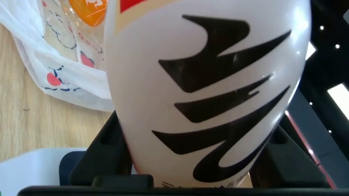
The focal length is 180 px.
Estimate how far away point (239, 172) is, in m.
0.075
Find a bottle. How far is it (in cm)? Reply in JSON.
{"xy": [210, 93], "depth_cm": 5.4}
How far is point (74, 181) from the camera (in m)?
0.063
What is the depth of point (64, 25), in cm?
27.7
